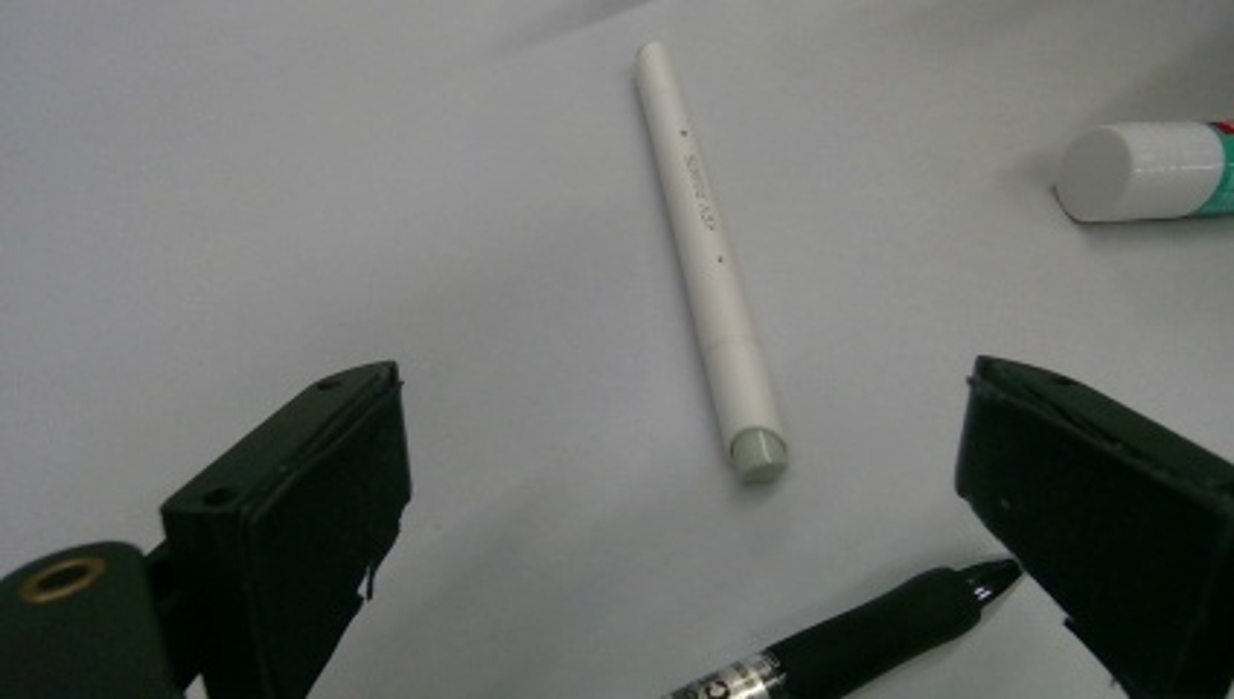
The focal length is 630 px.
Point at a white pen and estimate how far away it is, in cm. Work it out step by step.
Location: (714, 263)
Edge pixels: (681, 269), (731, 256)
Apparent size = √((731 − 681)² + (269 − 256)²) = 52 px
True size ≈ 1.2 cm
Depth = focal length × true size ÷ apparent size = 630 × 1.2 ÷ 52 = 14.5 cm
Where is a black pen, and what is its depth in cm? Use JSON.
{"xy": [851, 642], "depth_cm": 10.7}
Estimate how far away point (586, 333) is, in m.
0.15
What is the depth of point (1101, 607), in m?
0.07
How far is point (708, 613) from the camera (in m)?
0.12
